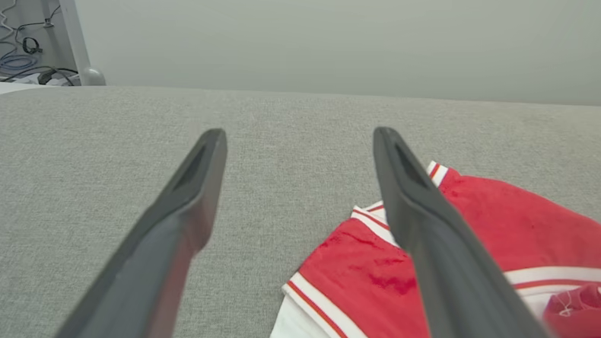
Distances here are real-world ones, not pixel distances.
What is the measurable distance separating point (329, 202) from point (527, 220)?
149 millimetres

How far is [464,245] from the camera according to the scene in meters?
0.073

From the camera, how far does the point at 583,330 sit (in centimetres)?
22.1

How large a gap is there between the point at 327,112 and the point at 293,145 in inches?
3.32

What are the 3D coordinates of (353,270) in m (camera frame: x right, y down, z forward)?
(0.036, 0.069, 0.270)

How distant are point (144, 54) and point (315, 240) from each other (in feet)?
1.823

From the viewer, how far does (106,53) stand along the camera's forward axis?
0.670 meters

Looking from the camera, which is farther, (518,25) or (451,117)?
(518,25)

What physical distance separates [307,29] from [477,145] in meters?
0.360

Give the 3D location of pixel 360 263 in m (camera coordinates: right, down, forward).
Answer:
(0.042, 0.065, 0.274)

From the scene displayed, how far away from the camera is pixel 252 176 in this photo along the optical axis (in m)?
0.333

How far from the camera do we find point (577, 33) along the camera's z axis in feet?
2.060

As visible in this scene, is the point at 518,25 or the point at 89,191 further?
the point at 518,25

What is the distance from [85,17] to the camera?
0.622 m

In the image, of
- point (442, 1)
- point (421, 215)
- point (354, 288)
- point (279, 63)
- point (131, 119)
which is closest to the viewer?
point (421, 215)

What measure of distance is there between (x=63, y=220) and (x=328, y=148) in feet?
0.775

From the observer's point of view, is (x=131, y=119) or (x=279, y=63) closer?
(x=131, y=119)

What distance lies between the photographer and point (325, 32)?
632 millimetres

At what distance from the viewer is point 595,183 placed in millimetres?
378

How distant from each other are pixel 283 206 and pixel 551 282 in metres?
0.192

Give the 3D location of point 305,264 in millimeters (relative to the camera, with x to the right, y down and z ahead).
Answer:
(3, 65, 270)

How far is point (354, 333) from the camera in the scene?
24.2 cm

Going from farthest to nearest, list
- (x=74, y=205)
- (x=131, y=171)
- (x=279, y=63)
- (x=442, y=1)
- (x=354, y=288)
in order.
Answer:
(x=279, y=63), (x=442, y=1), (x=131, y=171), (x=74, y=205), (x=354, y=288)
